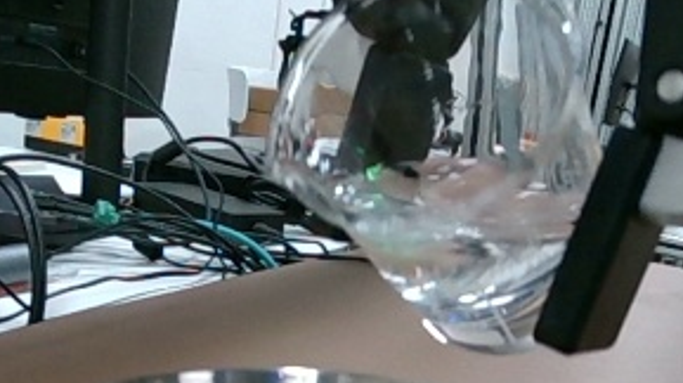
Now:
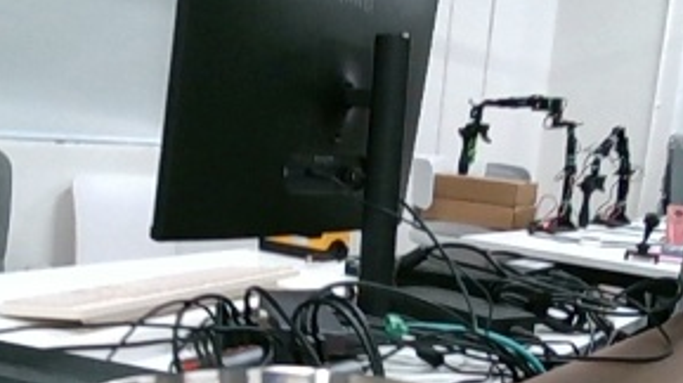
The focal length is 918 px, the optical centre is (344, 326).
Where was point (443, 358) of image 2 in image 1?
[162, 250]
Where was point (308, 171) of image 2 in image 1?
[19, 39]
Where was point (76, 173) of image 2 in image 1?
out of view
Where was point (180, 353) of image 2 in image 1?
out of view
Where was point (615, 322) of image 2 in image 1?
hidden
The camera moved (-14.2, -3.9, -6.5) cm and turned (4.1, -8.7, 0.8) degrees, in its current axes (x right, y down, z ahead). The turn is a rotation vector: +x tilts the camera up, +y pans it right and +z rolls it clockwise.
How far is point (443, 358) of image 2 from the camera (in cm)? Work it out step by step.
Same point in image 1: (162, 250)
Lens distortion: small
With the camera's turn undone = (162, 250) rotated by (-4.1, 8.7, -0.8) degrees = (304, 318)
Shift in x = 304 - 443 = -139 px
Pixels from centre = 304 - 344 = -40 px
Depth = (focal length * move right - pixels from centre * move ahead) / shift = (918 * (-14.2) - (-40) * (-6.5)) / (-139) = (-13035.6 - 260) / (-139) = -13295.6 / (-139) = 95.7 cm
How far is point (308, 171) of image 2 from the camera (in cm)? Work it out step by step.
Same point in image 1: (19, 39)
Lens distortion: small
With the camera's turn undone = (19, 39) rotated by (-4.1, 8.7, -0.8) degrees = (170, 123)
Shift in x = 170 - 308 = -138 px
Pixels from centre = 170 - 344 = -174 px
Depth = (focal length * move right - pixels from centre * move ahead) / shift = (918 * (-14.2) - (-174) * (-6.5)) / (-138) = (-13035.6 - 1131) / (-138) = -14166.6 / (-138) = 102.7 cm
